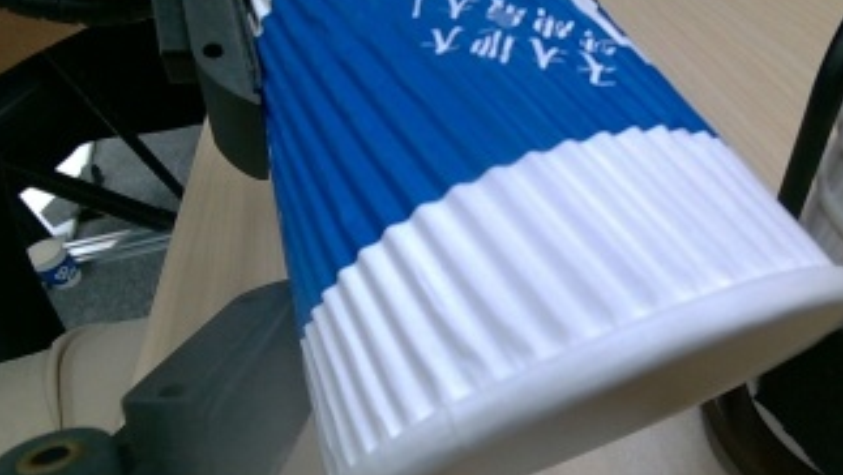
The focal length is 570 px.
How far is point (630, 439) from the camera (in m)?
0.188
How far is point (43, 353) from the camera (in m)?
0.315
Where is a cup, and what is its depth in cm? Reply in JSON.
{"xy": [53, 262], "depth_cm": 119.4}
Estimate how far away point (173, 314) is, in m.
0.246
